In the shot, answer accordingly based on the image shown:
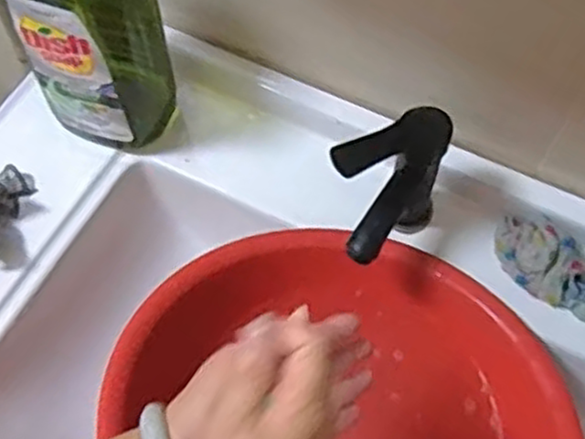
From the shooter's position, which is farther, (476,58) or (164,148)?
(164,148)

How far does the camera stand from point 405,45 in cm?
68.7

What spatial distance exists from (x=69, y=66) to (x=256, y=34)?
0.605ft

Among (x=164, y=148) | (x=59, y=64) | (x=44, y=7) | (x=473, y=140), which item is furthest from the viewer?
(x=164, y=148)

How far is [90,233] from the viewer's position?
0.699m

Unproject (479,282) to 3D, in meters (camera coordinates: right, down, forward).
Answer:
(0.175, 0.058, 0.672)

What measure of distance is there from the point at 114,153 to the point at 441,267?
0.338 metres

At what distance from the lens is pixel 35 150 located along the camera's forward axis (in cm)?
73.3

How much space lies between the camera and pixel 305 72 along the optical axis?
72.6 cm

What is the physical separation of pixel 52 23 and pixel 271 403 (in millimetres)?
350

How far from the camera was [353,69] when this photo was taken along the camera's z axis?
715 millimetres

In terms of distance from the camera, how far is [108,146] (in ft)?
2.398

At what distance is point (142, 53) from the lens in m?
0.637

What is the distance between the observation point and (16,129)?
738 millimetres

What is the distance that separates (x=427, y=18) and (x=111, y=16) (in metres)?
0.283

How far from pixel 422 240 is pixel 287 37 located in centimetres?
23.7

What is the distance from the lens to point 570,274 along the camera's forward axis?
626 millimetres

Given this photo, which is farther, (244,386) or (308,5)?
(308,5)

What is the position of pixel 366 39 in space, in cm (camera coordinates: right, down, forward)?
(7.2, -17.4, 69.6)

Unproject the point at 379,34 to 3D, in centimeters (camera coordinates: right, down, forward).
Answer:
(8.4, -17.8, 69.0)

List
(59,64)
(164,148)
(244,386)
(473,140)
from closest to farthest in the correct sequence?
(244,386) < (59,64) < (473,140) < (164,148)
